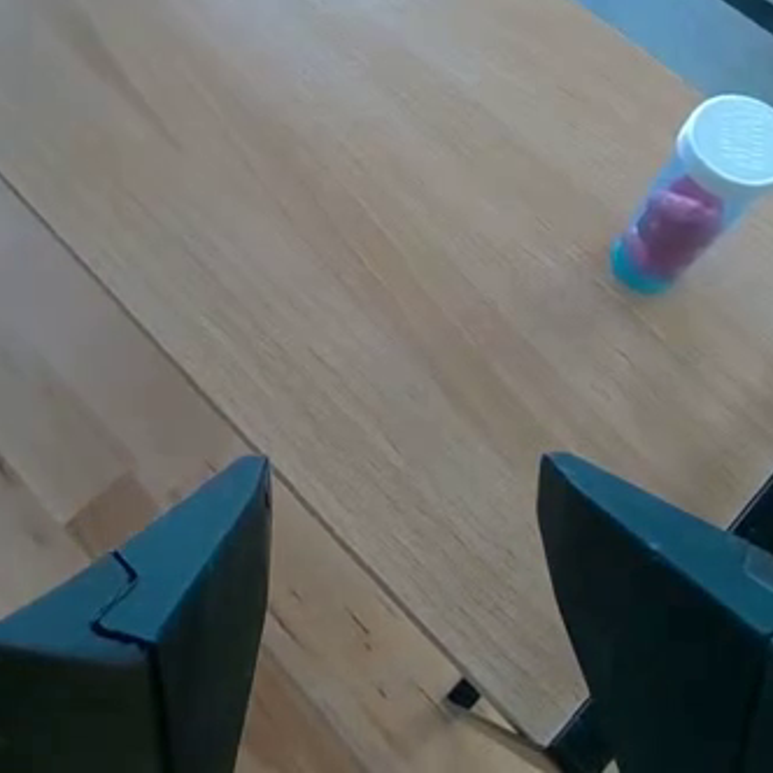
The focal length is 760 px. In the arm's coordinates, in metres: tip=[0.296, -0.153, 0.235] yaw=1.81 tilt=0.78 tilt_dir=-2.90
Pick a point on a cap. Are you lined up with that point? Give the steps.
Cap: at (736, 136)
Going straight down, the gripper lands at: (385, 576)
Error right in the picture ~ 0.084 m
Error up in the picture ~ 0.096 m
Picture right, in the arm's axes = (cos(yaw), sin(yaw)) = (cos(1.81), sin(1.81)) = (-0.237, 0.972)
Picture up, in the arm's axes = (-sin(yaw), cos(yaw)) = (-0.972, -0.237)
Move = error right * picture right + error up * picture up = 0.084 * (-0.237, 0.972) + 0.096 * (-0.972, -0.237) = (-0.113, 0.059) m
Target = tip + move = (0.296, -0.153) + (-0.113, 0.059) = (0.183, -0.094) m
Length of the move = sqrt((-0.113)**2 + 0.059**2) = 0.127 m
Lined up (within 0.02 m)? 0.127 >= 0.02, so no
